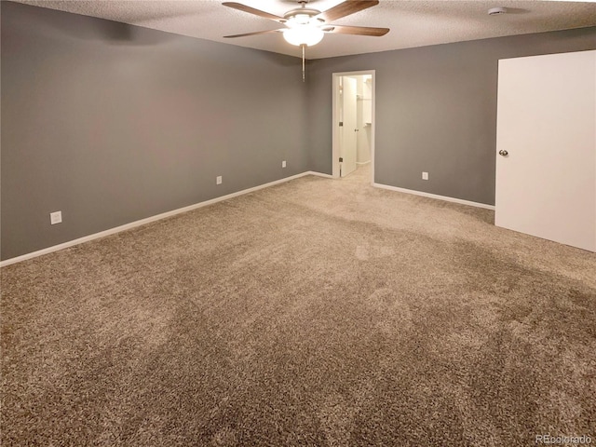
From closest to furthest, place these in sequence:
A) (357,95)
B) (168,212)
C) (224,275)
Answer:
(224,275) → (168,212) → (357,95)

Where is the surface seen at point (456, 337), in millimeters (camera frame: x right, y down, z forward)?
(997, 716, 2312)

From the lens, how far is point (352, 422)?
171 centimetres

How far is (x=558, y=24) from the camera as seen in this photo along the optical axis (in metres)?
3.91

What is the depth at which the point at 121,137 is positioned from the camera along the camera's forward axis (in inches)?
168

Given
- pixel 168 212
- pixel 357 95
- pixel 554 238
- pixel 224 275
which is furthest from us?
pixel 357 95

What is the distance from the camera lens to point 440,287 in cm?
295

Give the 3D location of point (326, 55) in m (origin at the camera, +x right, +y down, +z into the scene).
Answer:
(0.49, -2.89, 6.33)

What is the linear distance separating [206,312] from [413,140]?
14.6 feet

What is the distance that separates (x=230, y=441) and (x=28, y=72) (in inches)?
146

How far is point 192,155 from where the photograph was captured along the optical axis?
5.13 metres

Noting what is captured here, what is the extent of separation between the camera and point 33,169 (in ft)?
11.8

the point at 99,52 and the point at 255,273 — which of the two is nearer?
the point at 255,273

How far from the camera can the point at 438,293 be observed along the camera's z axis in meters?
2.85

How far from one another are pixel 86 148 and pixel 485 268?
419 cm

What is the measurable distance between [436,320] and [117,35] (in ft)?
14.1

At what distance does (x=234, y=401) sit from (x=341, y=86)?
6.08m

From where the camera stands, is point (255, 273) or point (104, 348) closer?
point (104, 348)

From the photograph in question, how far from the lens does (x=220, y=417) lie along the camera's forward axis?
1.75m

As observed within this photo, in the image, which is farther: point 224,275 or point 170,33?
point 170,33

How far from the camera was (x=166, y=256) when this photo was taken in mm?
3648

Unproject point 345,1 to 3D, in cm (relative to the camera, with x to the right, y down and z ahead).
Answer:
(32, -147, 244)

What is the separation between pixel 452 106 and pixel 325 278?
3.59m
